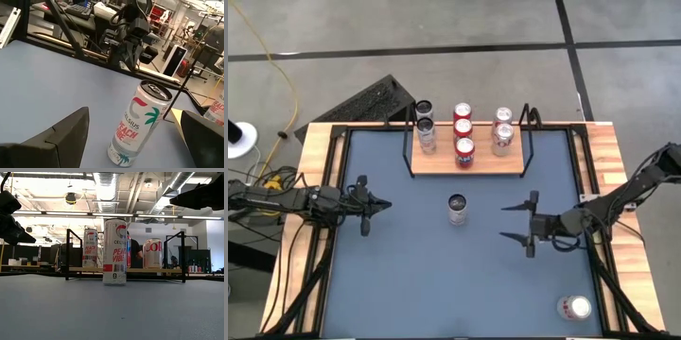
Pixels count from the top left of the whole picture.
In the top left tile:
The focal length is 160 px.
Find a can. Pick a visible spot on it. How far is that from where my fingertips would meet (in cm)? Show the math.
Where the fingertips would meet: at (138, 116), depth ≈ 10.9 cm
Can: at (137, 123), depth ≈ 24.3 cm
Ahead = object depth − fingertip depth = 24.3 − 10.9 = 13.4 cm
Right of the fingertips ≈ 1.0 cm
Down from the fingertips ≈ 3.2 cm
Total distance = √(ahead² + right² + down²) = √(13.4² + 1.0² + 3.2²) = 13.8 cm
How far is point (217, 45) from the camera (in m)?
4.170
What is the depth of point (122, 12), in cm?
52.1
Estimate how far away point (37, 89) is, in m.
0.388
